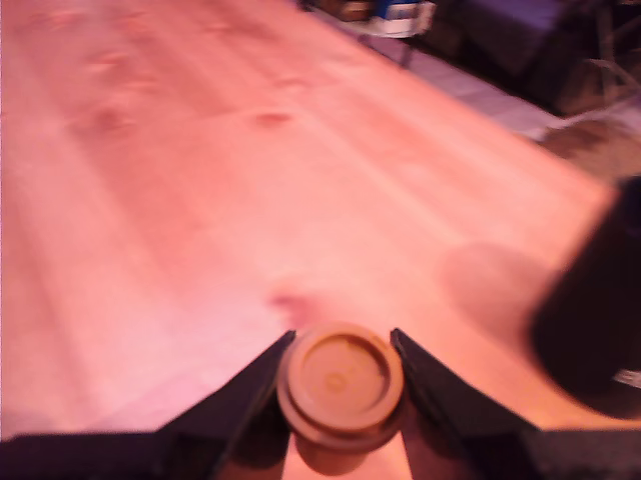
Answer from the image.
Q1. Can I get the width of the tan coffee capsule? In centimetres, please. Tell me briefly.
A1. About 2.7 centimetres.

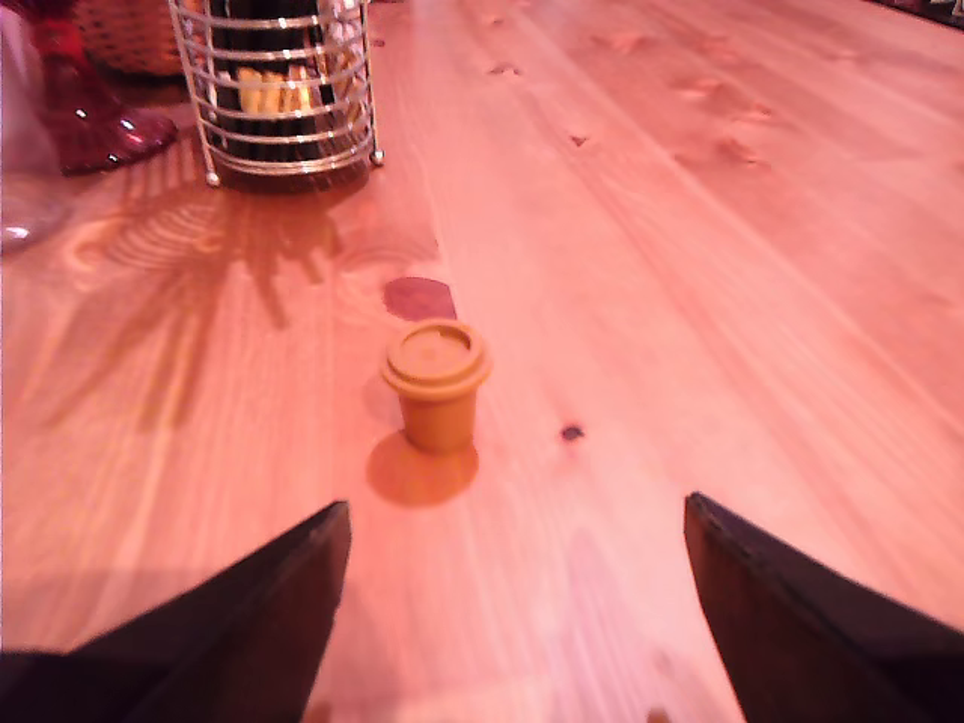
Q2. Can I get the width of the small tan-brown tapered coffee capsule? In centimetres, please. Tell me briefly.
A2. About 2.5 centimetres.

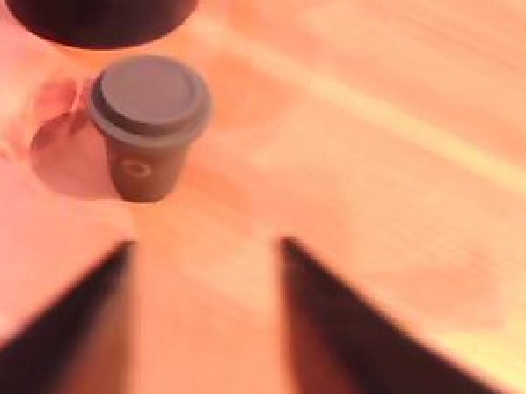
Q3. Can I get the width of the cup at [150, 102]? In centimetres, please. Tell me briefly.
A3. About 3.2 centimetres.

